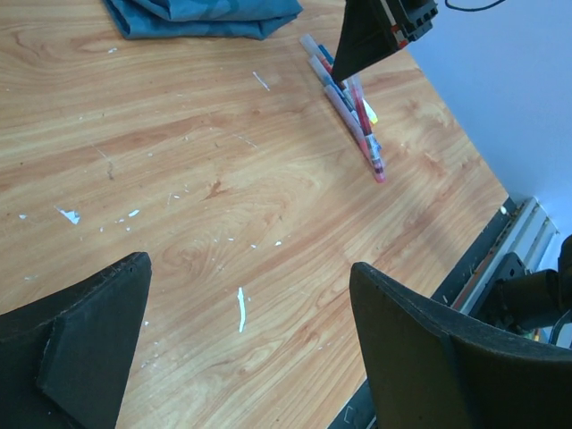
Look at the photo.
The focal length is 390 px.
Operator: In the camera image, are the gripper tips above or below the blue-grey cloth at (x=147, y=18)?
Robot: In the camera image, the gripper tips are below the blue-grey cloth at (x=147, y=18).
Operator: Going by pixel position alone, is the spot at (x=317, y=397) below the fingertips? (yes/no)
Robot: Yes.
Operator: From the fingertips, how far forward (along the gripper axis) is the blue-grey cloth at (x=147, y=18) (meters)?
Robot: 0.27 meters in the pointing direction.
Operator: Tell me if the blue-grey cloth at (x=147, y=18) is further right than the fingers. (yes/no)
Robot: no
